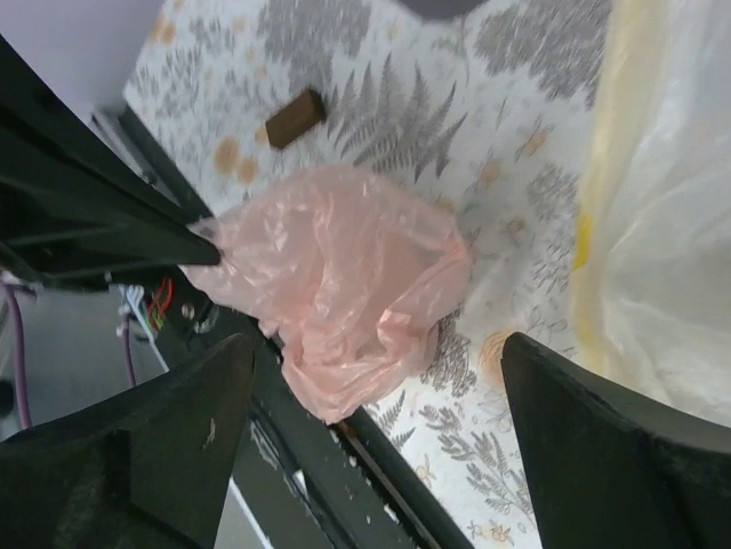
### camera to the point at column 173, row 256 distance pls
Roughly 0.206 m

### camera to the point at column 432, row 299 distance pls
Roughly 0.223 m

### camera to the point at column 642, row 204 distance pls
Roughly 0.280 m

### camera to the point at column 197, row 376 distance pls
Roughly 0.106 m

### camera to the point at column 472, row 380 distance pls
Roughly 0.333 m

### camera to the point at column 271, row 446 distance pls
Roughly 0.435 m

